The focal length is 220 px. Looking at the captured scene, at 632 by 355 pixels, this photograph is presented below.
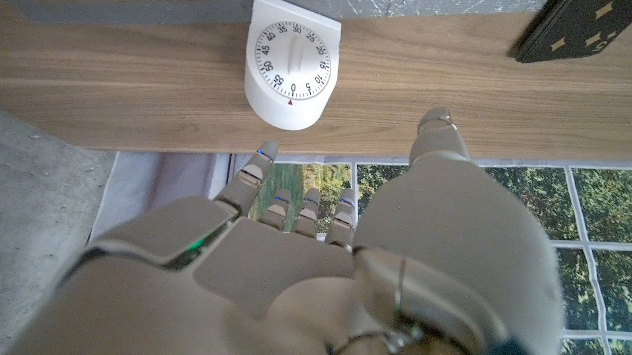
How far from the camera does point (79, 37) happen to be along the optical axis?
0.788ft

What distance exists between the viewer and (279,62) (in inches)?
7.23

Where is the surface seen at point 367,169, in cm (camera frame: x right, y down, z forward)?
(10.0, -1.4, 42.9)

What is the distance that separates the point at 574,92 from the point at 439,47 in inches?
7.82

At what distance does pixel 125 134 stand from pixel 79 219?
228 millimetres

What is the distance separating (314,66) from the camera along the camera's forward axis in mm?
192

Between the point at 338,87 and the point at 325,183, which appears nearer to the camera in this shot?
the point at 338,87

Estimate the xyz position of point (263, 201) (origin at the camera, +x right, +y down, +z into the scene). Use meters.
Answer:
(-0.097, 0.042, 0.414)

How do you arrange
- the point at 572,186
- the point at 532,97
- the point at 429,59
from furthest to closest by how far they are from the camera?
the point at 572,186
the point at 532,97
the point at 429,59

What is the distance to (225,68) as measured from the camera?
26.6 cm

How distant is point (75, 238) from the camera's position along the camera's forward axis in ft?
1.523

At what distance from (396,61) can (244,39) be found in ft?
0.531

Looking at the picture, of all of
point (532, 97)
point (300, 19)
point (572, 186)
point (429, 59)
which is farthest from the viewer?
point (572, 186)

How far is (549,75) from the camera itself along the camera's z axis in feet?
0.830

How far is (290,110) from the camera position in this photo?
0.190 metres

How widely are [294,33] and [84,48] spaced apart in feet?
0.794

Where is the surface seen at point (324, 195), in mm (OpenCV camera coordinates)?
(16, 32, 416)

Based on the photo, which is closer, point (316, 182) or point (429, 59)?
point (429, 59)

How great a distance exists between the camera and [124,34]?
0.235 m

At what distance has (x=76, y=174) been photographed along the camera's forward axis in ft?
1.531

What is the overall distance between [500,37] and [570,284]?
1.351 ft

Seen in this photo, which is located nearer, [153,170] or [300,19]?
[300,19]

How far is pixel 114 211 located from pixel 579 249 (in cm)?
85.5
